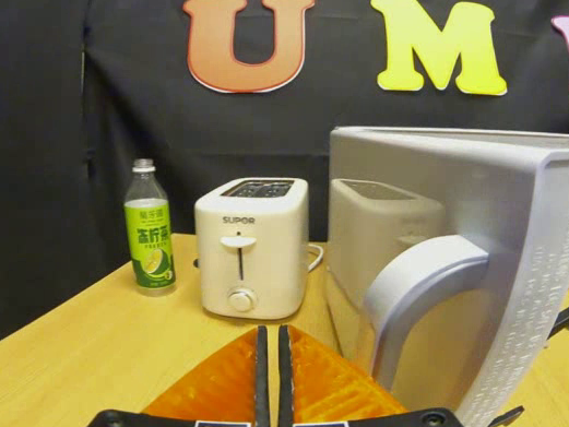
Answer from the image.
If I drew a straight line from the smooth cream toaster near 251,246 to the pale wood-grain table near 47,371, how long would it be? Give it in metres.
0.266
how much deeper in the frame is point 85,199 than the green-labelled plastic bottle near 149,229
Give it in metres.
0.303
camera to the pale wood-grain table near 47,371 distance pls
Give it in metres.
0.249
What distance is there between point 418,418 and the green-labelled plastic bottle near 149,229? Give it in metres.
0.393
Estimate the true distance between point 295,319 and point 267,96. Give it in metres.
0.521
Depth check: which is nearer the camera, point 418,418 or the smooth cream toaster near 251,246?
point 418,418
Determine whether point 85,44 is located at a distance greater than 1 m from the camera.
no
